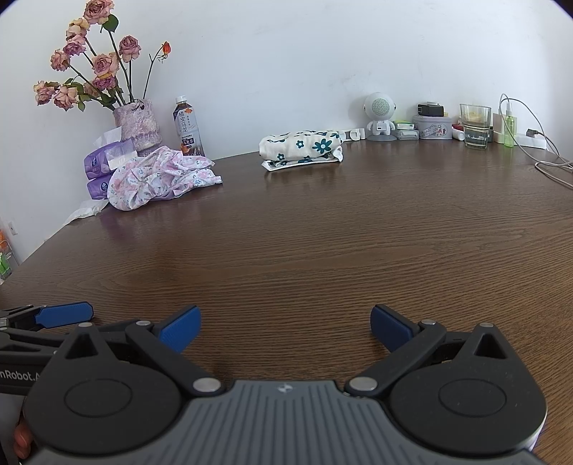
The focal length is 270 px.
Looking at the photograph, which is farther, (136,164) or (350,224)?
(136,164)

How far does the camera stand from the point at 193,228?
1.102ft

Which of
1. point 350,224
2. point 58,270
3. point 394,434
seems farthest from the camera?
point 58,270

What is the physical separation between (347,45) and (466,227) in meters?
0.63

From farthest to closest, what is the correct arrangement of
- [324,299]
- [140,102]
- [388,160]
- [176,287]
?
[140,102]
[388,160]
[176,287]
[324,299]

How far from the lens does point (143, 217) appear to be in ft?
1.36

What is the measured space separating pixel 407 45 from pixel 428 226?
65.8 centimetres

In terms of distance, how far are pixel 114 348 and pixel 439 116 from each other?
814mm

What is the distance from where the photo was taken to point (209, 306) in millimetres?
200

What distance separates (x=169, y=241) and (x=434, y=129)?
69.6 cm

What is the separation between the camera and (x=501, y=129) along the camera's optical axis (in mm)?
522

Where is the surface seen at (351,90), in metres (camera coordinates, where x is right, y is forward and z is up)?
(0.183, 0.647, 0.423)

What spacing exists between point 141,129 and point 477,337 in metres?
0.81

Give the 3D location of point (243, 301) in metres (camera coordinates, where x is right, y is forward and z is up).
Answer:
(-0.033, 0.200, -0.046)

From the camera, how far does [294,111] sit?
690 millimetres

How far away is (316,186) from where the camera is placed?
1.293ft

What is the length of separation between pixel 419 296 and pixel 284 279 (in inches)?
4.17

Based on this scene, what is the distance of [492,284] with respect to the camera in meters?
0.16

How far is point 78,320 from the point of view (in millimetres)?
184

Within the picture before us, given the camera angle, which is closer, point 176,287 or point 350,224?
point 176,287

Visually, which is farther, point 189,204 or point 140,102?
point 140,102

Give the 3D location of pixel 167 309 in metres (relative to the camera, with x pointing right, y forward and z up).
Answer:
(-0.099, 0.202, -0.056)

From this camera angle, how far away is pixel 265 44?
0.59 metres
